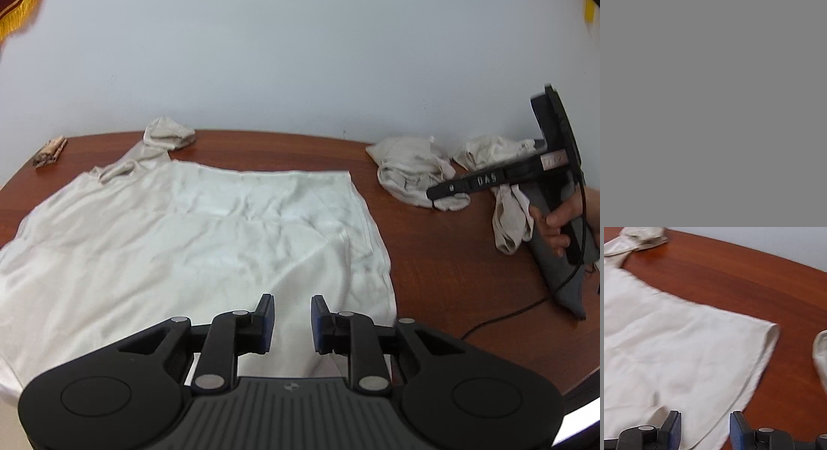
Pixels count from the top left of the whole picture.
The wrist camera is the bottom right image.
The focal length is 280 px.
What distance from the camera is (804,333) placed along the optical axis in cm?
37.9

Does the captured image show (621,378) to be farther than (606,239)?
No

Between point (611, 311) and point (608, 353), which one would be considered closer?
point (608, 353)

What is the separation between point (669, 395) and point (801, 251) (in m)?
0.359

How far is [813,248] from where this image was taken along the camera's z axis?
46.9cm

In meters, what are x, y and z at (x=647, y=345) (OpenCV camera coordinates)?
(-0.093, 0.009, 0.376)

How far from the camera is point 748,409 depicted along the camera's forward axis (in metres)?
0.308

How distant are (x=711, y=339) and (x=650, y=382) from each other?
0.333ft

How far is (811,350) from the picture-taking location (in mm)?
358

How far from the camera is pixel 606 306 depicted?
1.479ft

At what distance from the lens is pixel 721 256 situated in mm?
538

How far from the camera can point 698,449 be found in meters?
0.275

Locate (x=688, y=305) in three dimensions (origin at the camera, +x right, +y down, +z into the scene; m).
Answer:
(-0.041, -0.051, 0.424)

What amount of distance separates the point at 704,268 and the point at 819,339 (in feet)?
0.899

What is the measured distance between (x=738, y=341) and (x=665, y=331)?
10.5cm

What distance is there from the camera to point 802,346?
36.3cm

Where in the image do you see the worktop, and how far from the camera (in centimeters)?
(785,299), 43.1 centimeters

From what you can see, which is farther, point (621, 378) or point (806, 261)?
point (806, 261)
